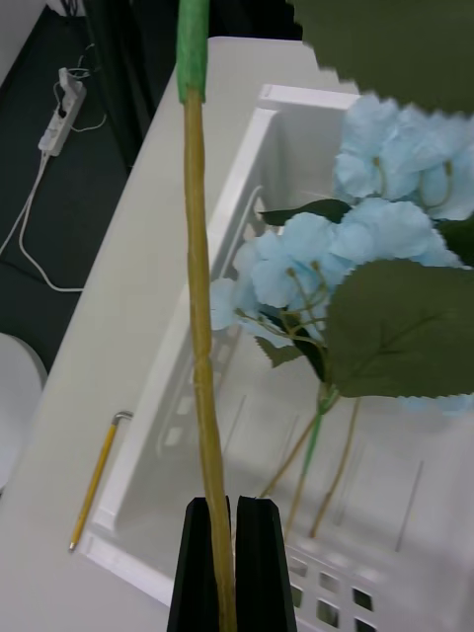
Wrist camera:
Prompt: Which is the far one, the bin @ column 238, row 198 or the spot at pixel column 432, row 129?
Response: The bin @ column 238, row 198

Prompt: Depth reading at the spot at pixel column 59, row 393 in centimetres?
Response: Roughly 41.2 centimeters

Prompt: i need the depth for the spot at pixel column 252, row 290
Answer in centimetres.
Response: Roughly 25.6 centimeters

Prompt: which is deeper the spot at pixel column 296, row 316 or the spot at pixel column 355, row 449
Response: The spot at pixel column 355, row 449

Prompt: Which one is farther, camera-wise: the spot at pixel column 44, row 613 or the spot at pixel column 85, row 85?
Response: The spot at pixel column 85, row 85

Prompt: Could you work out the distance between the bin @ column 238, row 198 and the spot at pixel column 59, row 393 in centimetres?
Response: Roughly 28.1 centimeters

